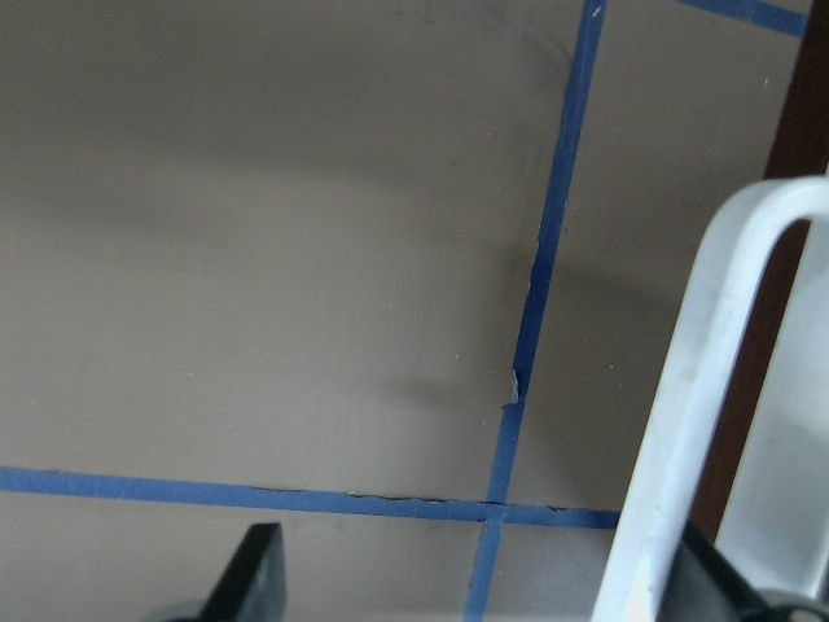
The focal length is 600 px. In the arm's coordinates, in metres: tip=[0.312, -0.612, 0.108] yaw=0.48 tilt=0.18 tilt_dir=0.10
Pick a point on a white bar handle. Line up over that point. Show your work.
White bar handle: at (705, 388)
Spot straight below the gripper: (404, 406)
Gap right in the picture ≈ 0.051 m
Gap up in the picture ≈ 0.043 m
Picture right, in the arm's axes = (cos(yaw), sin(yaw)) = (cos(0.48), sin(0.48)) = (0.887, 0.462)
Picture up, in the arm's axes = (-sin(yaw), cos(yaw)) = (-0.462, 0.887)
Move = gap right * picture right + gap up * picture up = 0.051 * (0.887, 0.462) + 0.043 * (-0.462, 0.887) = (0.025, 0.062) m
Goal = tip + move = (0.312, -0.612) + (0.025, 0.062) = (0.337, -0.550) m
Length of the move = sqrt(0.025^2 + 0.062^2) = 0.067 m
Lined up to begin with (within 0.02 m)? 0.067 >= 0.02, so no
